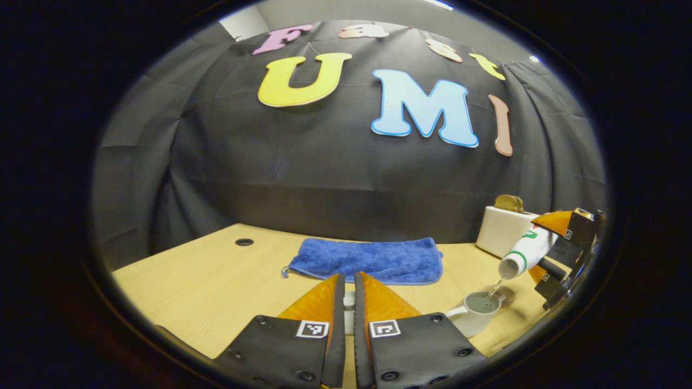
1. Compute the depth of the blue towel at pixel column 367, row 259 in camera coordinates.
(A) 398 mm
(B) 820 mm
A
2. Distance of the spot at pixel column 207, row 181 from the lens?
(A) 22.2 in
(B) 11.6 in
A
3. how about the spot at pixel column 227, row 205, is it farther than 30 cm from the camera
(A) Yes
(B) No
A
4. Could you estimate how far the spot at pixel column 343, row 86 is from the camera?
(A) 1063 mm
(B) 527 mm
B
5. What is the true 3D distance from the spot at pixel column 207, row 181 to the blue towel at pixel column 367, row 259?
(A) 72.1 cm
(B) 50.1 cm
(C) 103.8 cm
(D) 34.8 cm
A
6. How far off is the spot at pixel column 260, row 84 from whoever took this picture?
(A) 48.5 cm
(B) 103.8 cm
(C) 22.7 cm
A
